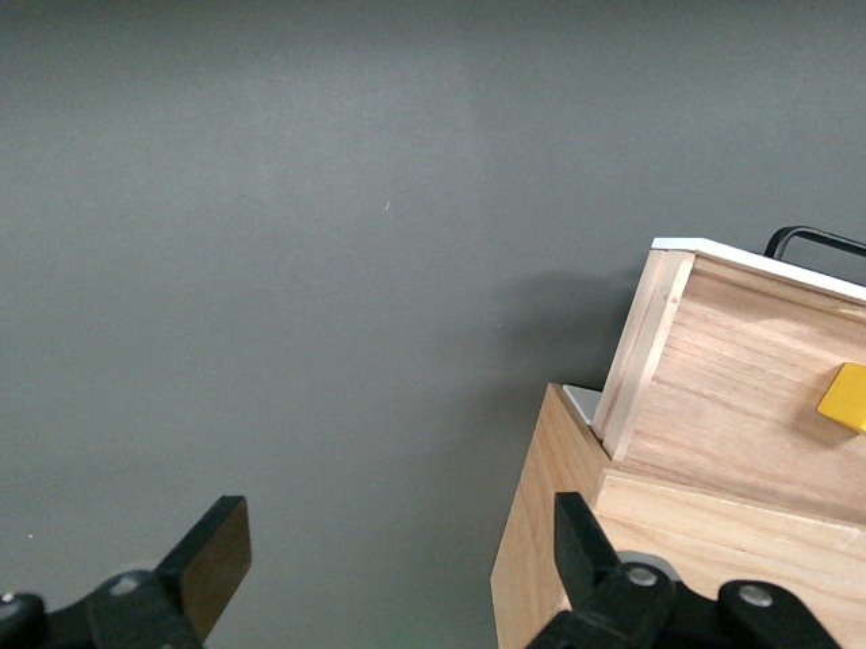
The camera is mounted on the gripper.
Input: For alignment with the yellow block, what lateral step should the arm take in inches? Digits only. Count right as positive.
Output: 13.7
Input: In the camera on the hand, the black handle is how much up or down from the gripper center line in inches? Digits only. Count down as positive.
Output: -4.4
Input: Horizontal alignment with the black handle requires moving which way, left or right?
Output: right
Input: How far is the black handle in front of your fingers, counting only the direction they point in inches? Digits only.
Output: 10.1
